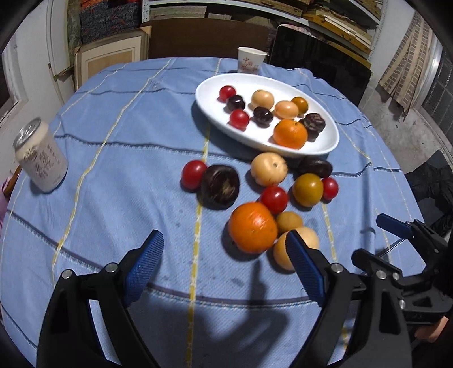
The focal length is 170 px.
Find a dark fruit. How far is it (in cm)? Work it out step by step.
Position in the image: (220, 179)
Edge pixels: (217, 208), (222, 165)
Apparent size = √((222 − 217)² + (208 − 165)²) = 43 px
Real size ≈ 4.3 cm
Depth = focal length × real size ÷ apparent size = 170 × 4.3 ÷ 43 = 17.0 cm
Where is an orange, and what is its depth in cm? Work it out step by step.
Position in the image: (252, 225)
Edge pixels: (233, 240), (272, 215)
Apparent size = √((272 − 233)² + (240 − 215)²) = 46 px
Real size ≈ 3.8 cm
Depth = focal length × real size ÷ apparent size = 170 × 3.8 ÷ 46 = 14.0 cm
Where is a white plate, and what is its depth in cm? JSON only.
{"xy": [280, 93], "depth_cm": 33.6}
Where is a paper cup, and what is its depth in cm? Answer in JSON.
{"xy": [250, 59], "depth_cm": 33.4}
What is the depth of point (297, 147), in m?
0.21
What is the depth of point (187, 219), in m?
0.17
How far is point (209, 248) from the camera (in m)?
0.16
